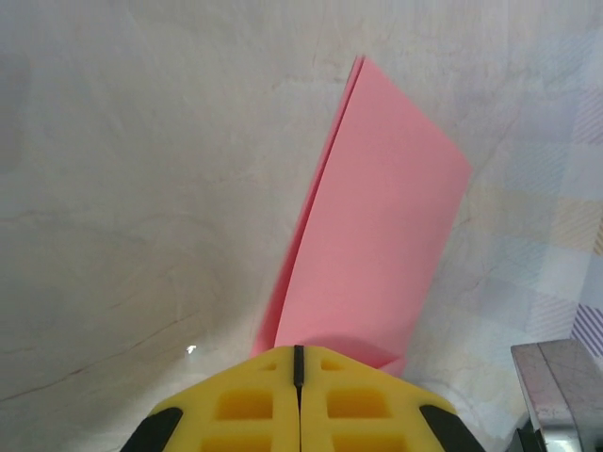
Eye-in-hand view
Q: Along the viewing direction, how far away is the paper at column 377, row 245, in mm? No need to be exact.
A: About 144 mm
Q: I want to know how far point column 221, row 381 is from the camera. Use mm. No need to be exact.
A: About 72 mm
Q: Q: distance between the paper at column 377, row 245 and point column 67, row 406, in mm? No need to be exact.
A: About 109 mm
Q: Report the depth value at point column 67, row 406. Use mm. No need to be exact.
A: About 77 mm
